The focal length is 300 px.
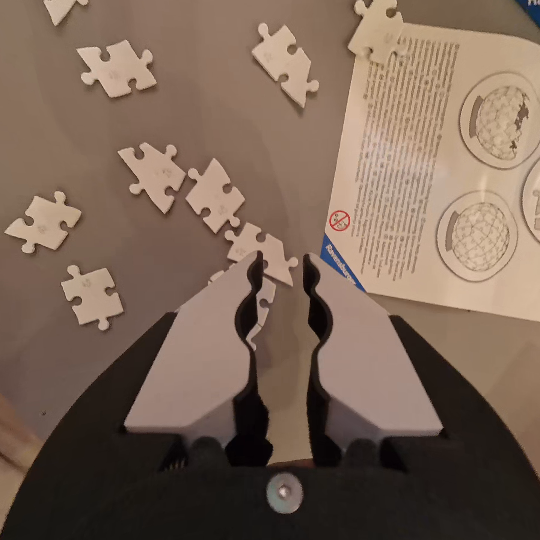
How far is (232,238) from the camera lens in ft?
0.57

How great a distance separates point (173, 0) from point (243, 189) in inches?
4.19

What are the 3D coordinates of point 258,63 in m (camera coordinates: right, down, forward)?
(-0.005, -0.113, 0.174)

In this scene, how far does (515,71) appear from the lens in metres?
0.17

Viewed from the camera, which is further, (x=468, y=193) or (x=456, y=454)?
(x=468, y=193)

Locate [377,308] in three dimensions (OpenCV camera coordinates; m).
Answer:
(0.035, 0.013, 0.095)

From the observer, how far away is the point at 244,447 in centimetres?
17.9

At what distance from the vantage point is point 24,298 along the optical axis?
183 millimetres

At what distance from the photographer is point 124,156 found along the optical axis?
0.574 ft

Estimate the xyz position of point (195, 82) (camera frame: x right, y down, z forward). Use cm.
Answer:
(-4.1, -10.3, 17.6)

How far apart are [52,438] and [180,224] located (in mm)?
132

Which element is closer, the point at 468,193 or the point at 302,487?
the point at 302,487

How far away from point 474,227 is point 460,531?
0.17 meters

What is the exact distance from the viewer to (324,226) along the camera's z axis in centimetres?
17.6

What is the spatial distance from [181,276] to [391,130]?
0.15 m

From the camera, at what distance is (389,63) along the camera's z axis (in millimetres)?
172

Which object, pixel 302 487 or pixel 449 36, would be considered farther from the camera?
pixel 449 36

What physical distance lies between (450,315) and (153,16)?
0.24 m

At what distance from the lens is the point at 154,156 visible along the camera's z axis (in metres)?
0.18

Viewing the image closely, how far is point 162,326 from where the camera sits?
90 millimetres

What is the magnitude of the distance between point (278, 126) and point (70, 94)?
0.12 metres
